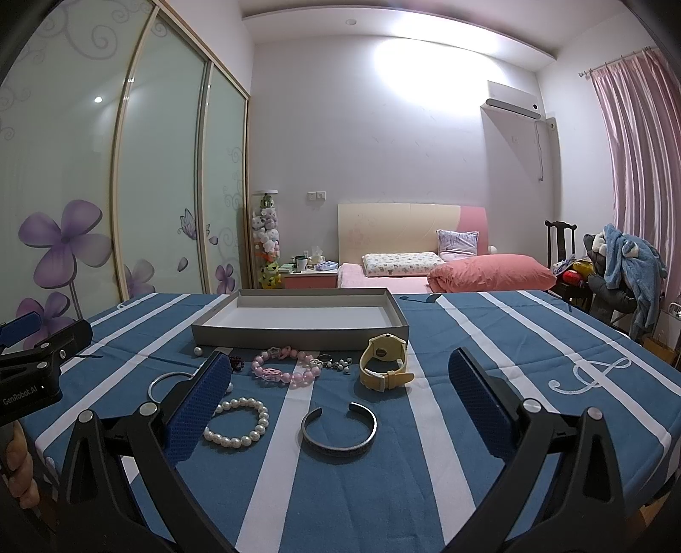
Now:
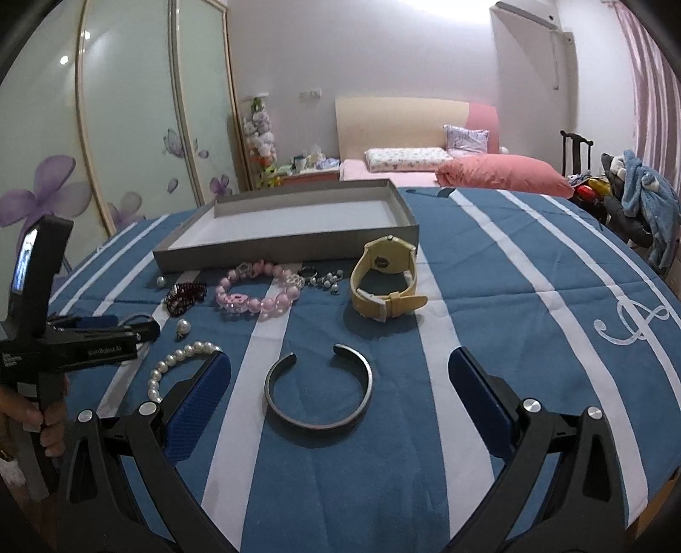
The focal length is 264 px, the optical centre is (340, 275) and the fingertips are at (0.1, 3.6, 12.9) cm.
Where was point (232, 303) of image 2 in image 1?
[268, 374]
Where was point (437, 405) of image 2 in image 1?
[422, 439]
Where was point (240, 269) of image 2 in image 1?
[271, 351]
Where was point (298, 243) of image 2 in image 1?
[316, 336]
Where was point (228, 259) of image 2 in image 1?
[257, 342]
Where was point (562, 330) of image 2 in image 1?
[519, 391]
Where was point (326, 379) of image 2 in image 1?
[344, 425]
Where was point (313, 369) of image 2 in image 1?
[334, 419]
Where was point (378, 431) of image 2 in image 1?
[382, 454]
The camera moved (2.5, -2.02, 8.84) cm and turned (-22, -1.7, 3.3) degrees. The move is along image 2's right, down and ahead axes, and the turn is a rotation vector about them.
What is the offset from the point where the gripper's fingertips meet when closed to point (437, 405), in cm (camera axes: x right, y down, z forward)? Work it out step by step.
Match in image 1: (422, 439)
Lens distortion: too large to triangulate
Estimated depth ≈ 13.5 cm
Right of the camera ≈ 5.7 cm
Down from the camera ≈ 7.7 cm
Offset = (right, down, depth) - fingertips = (5.7, 7.7, 13.5) - (0.1, 3.6, 12.9) = (5.6, 4.1, 0.6) cm
Is that point where the fingertips would close? no
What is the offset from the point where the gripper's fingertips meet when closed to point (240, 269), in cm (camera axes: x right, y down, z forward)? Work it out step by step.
Match in image 1: (271, 351)
Lens distortion: small
Corrected for the turn = (271, 351) rotated by (22, 1.7, -3.3) degrees = (283, 251)
Parallax in x = 283 - 240 = 43 px
Pixels from centre = 283 - 340 = -57 px
Depth = (focal length · move right - pixels from centre · move ahead) / parallax = (264 · 2.5 - (-57) · 8.84) / 43 = (660 - (-503.88)) / 43 = 1163.88 / 43 = 27.1 cm
Right of the camera ≈ -10.8 cm
Down from the camera ≈ -0.6 cm
Offset = (right, down, depth) - fingertips = (-10.8, -0.6, 27.1) - (0.1, 3.6, 12.9) = (-10.9, -4.2, 14.2) cm
Is that point where the fingertips would close? no
